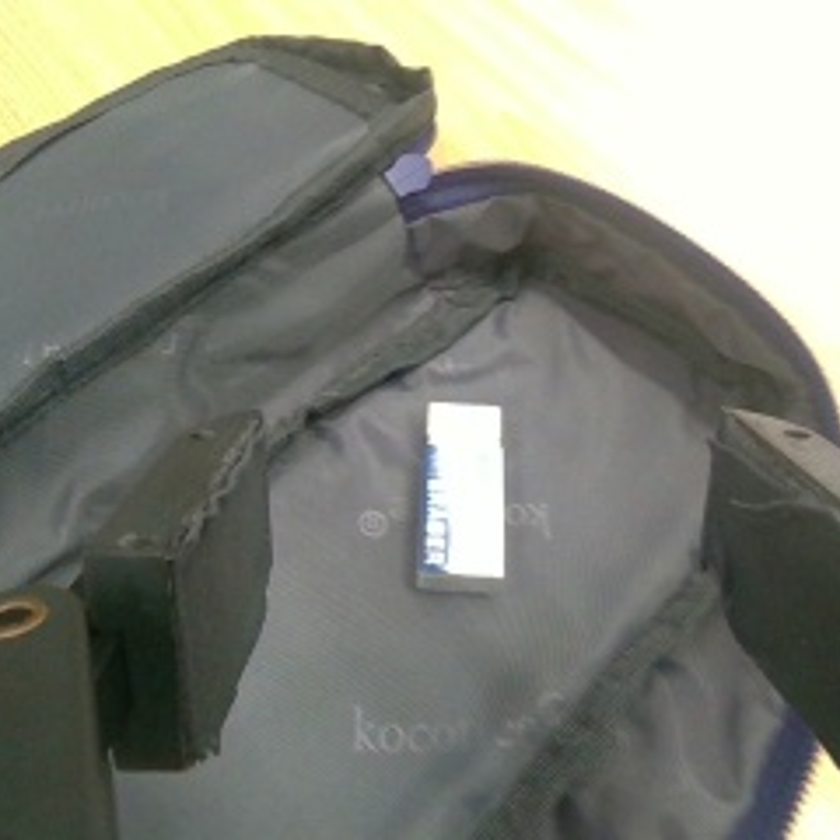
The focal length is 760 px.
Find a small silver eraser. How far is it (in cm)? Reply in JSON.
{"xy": [463, 533], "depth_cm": 16.4}
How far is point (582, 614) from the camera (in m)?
0.161
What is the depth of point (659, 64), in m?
0.282
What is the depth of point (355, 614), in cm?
16.4
